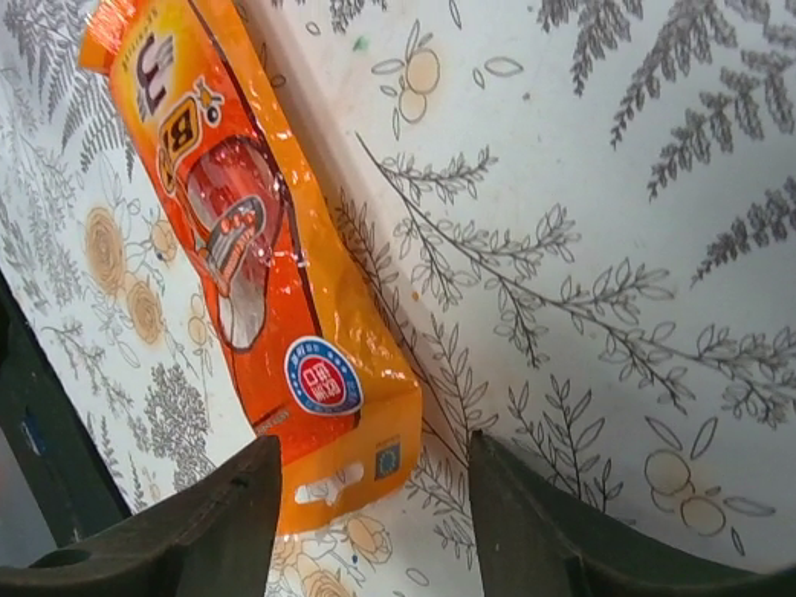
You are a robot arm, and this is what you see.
The left/right gap between the gripper fingers and the floral cloth located at (599, 206) measures 2 inches right.
